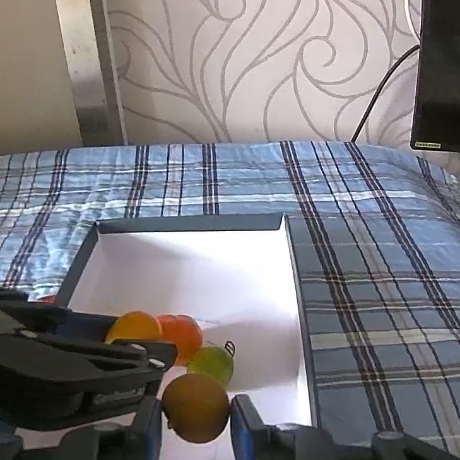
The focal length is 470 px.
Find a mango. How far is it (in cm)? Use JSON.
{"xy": [132, 325], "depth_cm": 27.0}
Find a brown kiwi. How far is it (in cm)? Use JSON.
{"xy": [195, 407], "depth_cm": 13.3}
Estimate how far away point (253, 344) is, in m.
0.33
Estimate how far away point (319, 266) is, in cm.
40.5
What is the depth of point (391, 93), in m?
0.65
